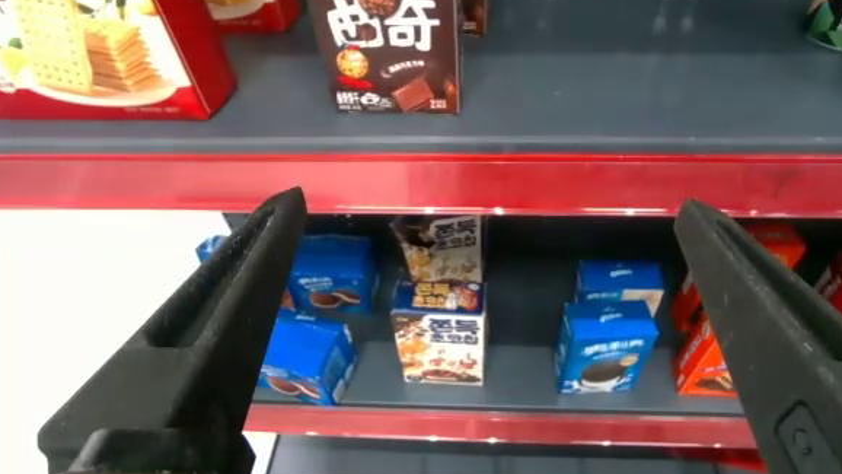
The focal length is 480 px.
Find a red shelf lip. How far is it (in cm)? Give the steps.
Pixel: (765, 185)
Endpoints: (452, 211), (453, 153)
Apparent span = √((453 - 452)² + (211 - 153)²) = 58 px
Real span ≈ 3.9 cm
Depth = focal length × real span / apparent span = 480 × 3.9 / 58 = 32.3 cm
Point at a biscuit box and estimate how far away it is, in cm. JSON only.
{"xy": [105, 47], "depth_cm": 30.3}
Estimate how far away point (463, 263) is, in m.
0.709
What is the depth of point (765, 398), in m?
0.087
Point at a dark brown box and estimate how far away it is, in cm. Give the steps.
Pixel: (383, 9)
Endpoints: (318, 40), (458, 40)
Apparent span = 458 - 318 = 140 px
Real span ≈ 8.9 cm
Depth = focal length × real span / apparent span = 480 × 8.9 / 140 = 30.5 cm
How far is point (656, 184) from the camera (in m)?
0.312
